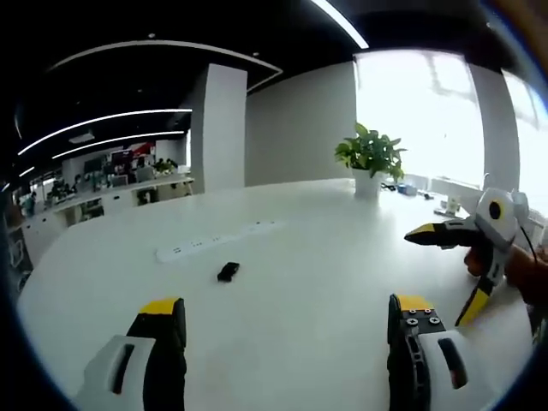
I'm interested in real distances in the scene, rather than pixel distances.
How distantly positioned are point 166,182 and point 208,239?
2186 mm

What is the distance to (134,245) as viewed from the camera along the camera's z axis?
297 millimetres

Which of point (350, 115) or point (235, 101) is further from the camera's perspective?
point (235, 101)

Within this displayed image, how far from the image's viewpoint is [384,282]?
212 millimetres

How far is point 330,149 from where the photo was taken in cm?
235.4

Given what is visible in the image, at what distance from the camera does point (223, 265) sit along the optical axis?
26.0cm

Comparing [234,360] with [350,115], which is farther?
[350,115]

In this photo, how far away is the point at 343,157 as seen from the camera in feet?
2.880

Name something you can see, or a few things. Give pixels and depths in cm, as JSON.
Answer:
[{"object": "white table", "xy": [325, 257], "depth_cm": 28.7}, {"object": "small black buckle", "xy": [228, 271], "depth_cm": 23.4}, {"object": "white power strip", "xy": [218, 241], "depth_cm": 34.1}, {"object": "potted plant", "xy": [370, 154], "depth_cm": 71.8}]

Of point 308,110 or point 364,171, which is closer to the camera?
point 364,171

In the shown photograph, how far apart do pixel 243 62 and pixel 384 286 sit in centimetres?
317.8

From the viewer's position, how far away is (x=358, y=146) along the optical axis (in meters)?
0.787

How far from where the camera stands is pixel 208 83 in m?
1.881

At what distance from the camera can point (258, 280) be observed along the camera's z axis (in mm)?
230

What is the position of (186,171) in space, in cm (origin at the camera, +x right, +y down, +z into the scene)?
(-243.7, -111.3, 405.3)

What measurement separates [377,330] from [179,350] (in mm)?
173

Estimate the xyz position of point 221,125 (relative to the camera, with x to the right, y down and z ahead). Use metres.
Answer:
(-0.866, -1.280, 2.250)

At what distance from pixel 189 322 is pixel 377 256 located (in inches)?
11.73
